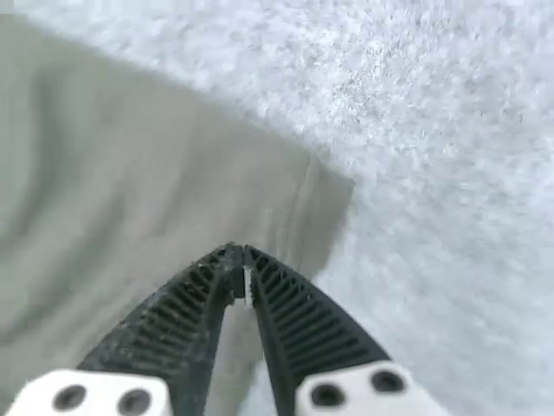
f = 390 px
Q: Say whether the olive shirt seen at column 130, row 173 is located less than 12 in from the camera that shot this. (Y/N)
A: Y
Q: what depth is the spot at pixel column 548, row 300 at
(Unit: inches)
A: 8.2 in
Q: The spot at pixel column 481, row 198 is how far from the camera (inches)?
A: 7.8 in
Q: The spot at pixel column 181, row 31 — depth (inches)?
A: 6.7 in
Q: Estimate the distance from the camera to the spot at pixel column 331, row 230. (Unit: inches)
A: 7.5 in
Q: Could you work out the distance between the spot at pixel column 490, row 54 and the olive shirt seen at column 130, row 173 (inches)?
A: 7.1 in
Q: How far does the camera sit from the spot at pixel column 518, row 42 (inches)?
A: 7.6 in
